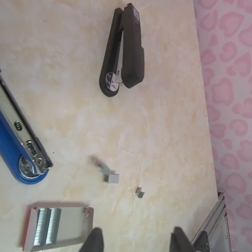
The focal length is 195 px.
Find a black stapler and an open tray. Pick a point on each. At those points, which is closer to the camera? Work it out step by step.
Black stapler: at (125, 50), depth: about 29.4 cm
Open tray: at (58, 226), depth: about 22.6 cm
Depths: 22.6 < 29.4
Closer to the camera: open tray
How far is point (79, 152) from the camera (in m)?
0.260
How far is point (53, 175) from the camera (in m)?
0.231
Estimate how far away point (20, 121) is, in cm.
18.4
